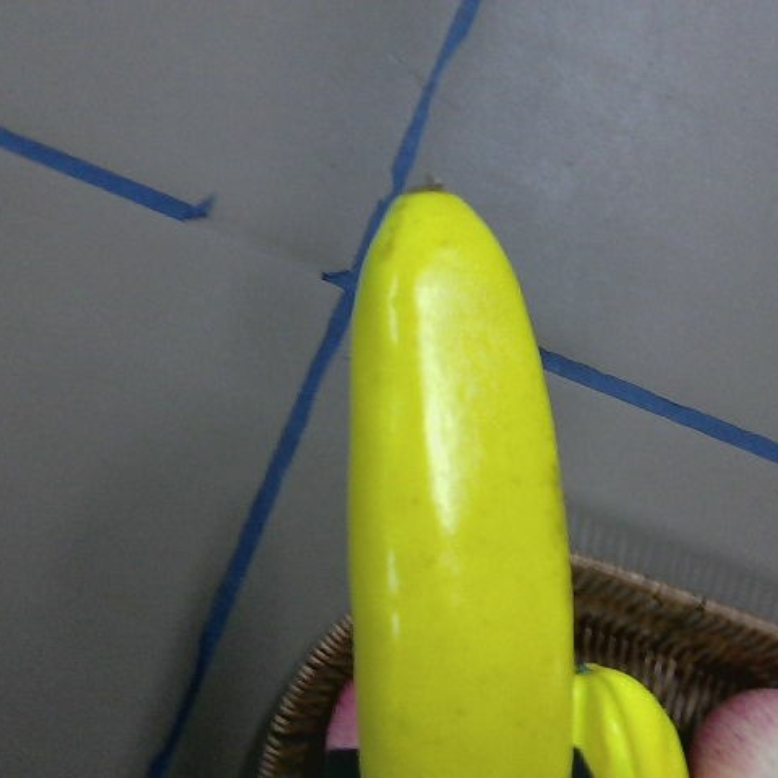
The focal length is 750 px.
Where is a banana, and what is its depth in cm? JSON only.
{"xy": [459, 555], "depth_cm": 12.3}
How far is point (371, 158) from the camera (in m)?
0.396
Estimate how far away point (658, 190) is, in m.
0.394
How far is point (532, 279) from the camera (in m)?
0.390
